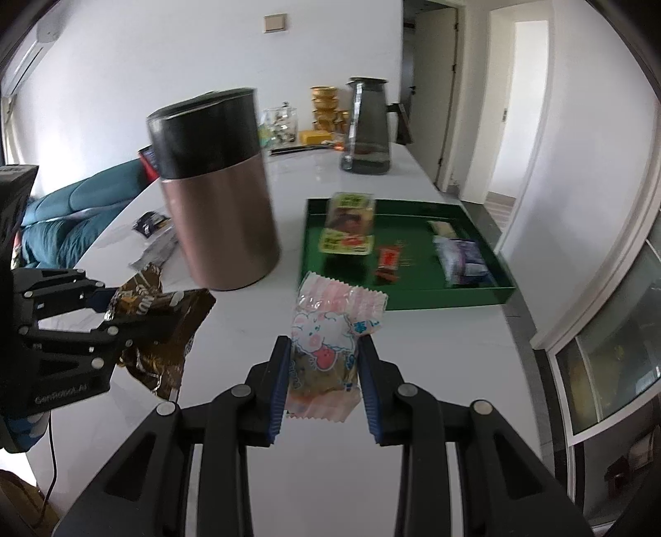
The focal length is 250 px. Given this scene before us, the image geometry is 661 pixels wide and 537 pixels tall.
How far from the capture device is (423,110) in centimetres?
217.2

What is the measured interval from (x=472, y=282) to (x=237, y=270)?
0.326 metres

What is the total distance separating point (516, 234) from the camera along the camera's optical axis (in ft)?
4.229

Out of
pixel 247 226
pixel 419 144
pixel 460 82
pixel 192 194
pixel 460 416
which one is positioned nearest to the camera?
pixel 460 416

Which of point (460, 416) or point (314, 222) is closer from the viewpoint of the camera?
point (460, 416)

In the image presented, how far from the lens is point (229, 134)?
0.681 feet

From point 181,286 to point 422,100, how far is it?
9.577 feet

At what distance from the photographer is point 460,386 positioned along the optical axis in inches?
9.04

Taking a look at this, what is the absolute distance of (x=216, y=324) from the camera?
0.290 m

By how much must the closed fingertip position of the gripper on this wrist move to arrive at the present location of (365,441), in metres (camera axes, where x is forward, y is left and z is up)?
(0.069, -0.038, -0.116)

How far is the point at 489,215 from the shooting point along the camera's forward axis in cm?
201.1

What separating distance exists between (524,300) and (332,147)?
1467 millimetres

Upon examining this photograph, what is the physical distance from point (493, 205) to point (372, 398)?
286.0 cm

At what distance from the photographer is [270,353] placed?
0.265 metres

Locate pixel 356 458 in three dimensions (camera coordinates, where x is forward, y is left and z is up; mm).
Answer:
(187, -29, -164)

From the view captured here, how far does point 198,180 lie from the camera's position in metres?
0.224

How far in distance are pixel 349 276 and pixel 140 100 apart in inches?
52.95

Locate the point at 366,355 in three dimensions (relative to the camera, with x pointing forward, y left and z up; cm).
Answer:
(9.9, -1.7, -3.2)

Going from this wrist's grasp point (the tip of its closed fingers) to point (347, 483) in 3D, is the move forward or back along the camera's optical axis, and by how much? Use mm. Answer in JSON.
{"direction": "forward", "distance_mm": 40}

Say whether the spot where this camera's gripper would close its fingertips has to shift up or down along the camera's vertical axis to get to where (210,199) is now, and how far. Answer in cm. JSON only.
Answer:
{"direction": "up", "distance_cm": 11.9}

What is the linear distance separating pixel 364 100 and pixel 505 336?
1.801 ft

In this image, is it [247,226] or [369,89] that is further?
[369,89]

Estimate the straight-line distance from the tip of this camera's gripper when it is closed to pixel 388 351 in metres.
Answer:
0.161

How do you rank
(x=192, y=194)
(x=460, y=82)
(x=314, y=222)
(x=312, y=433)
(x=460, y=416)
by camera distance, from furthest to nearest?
(x=460, y=82) → (x=314, y=222) → (x=192, y=194) → (x=312, y=433) → (x=460, y=416)

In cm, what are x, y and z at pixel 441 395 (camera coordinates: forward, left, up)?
(22.6, -12.3, -12.4)

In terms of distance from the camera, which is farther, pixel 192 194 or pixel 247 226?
pixel 247 226

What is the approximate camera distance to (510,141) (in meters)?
1.688
